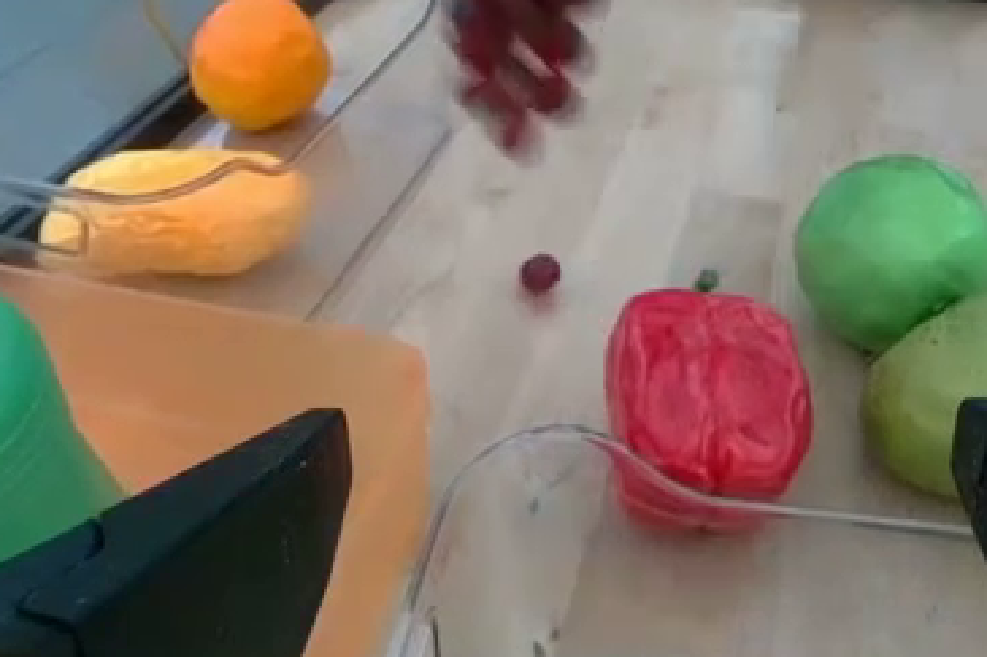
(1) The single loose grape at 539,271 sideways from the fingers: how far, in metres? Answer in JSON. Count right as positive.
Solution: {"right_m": -0.024}
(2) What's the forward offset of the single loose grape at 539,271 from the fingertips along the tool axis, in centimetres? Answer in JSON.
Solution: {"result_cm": 28.7}
